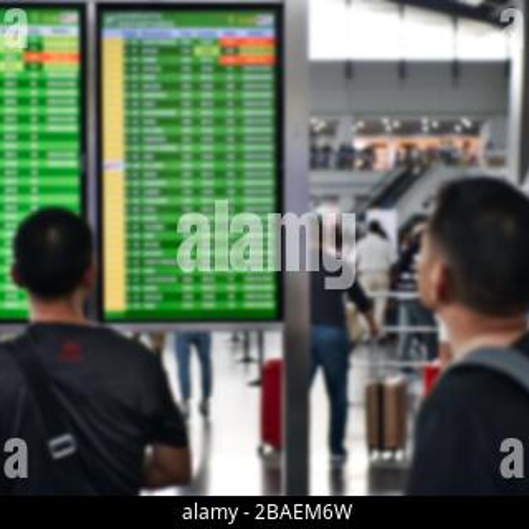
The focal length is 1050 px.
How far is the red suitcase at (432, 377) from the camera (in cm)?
832.4
